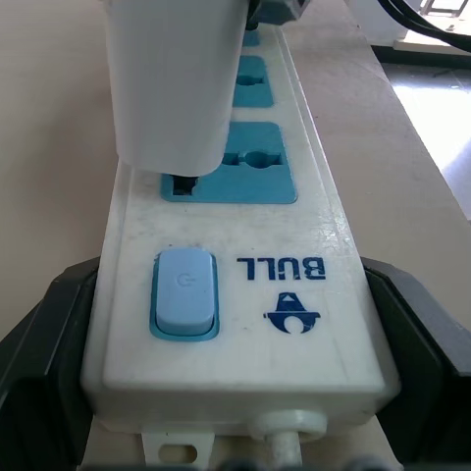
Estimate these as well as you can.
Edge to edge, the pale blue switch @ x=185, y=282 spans 1.2 cm.
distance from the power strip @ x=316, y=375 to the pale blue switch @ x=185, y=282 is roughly 2.9 cm
